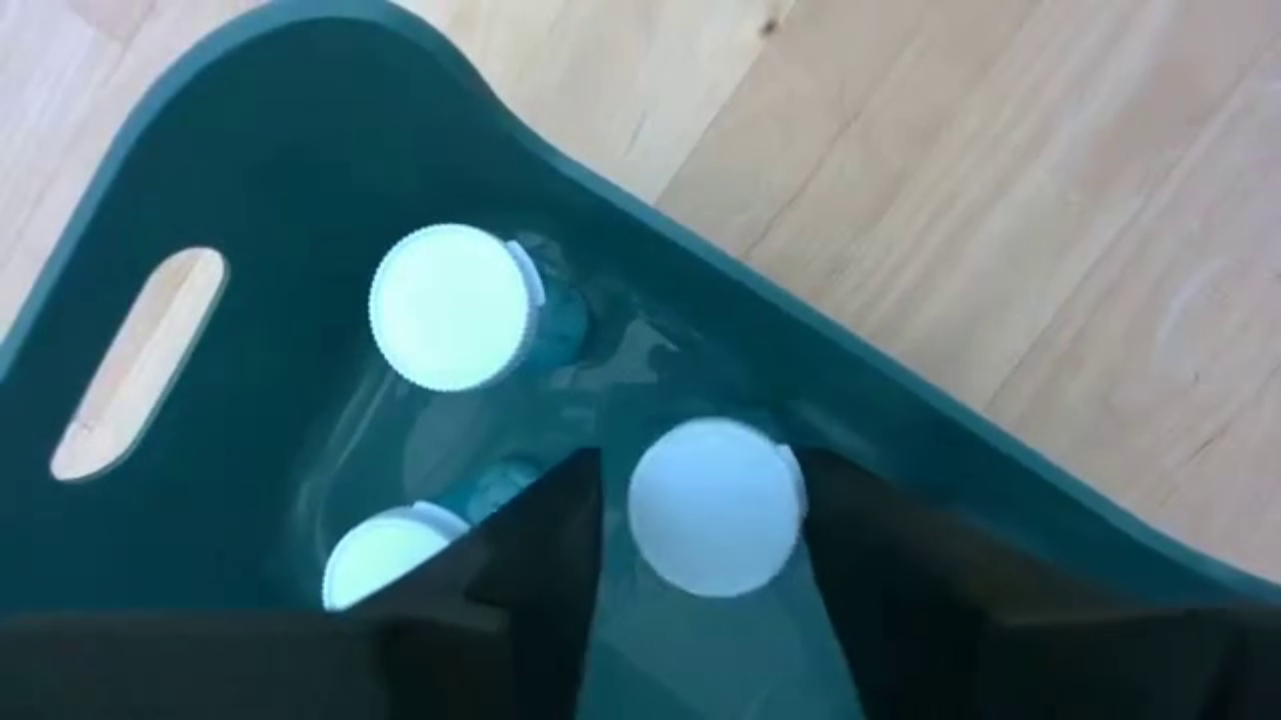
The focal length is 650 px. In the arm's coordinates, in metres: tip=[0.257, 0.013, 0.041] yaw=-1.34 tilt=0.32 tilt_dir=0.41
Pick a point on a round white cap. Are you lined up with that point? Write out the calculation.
Round white cap: at (717, 483)
Going straight down, the gripper lands at: (705, 478)
Error right in the image ≈ 0.002 m
Error up in the image ≈ 0.003 m
Image right, in the arm's axes = (cos(yaw), sin(yaw)) = (cos(-1.34), sin(-1.34)) = (0.229, -0.973)
Image up, in the arm's axes = (-sin(yaw), cos(yaw)) = (0.973, 0.229)
Move = error right × image right + error up × image up = 0.002 × (0.229, -0.973) + 0.003 × (0.973, 0.229) = (0.003, -0.001) m
New position = tip + move = (0.257, 0.013) + (0.003, -0.001) = (0.260, 0.012) m
Length of the move = √(0.003² + (-0.001)²) = 0.003 m
Lined up (within 0.02 m)? 0.003 < 0.02, so yes
